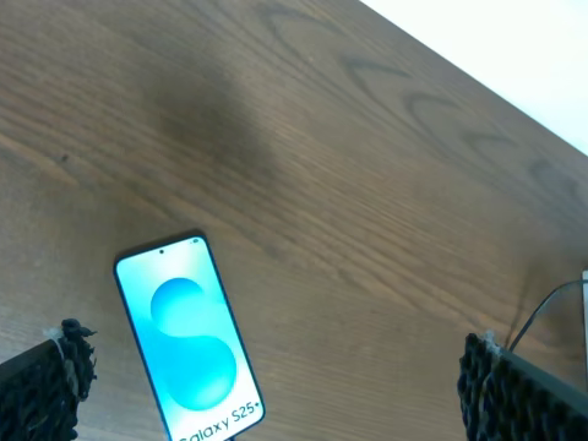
The point at (479, 249) closer than the point at (82, 188)?
no
Give me the range from the camera to the point at (516, 422).
roughly 82 millimetres
depth of the point at (43, 34)
roughly 307 millimetres
